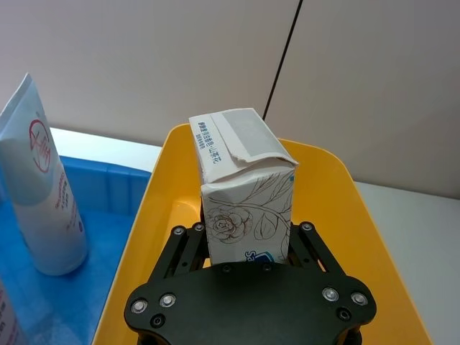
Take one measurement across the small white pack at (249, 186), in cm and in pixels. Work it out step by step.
Actual size ≈ 3.7 cm
Opposite edges: (201, 194), (293, 180)
Size in pixels = √((293 - 201)² + (194 - 180)²) = 93 px
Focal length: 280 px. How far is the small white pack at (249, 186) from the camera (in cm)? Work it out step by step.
Distance from the camera = focal length × actual size / size in pixels = 280 × 3.7 / 93 = 11.1 cm
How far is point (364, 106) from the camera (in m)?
0.440
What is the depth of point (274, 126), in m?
0.464
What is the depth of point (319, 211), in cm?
33.8
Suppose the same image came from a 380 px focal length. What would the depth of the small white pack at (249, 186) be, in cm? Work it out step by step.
Distance from the camera = focal length × actual size / size in pixels = 380 × 3.7 / 93 = 15.1 cm
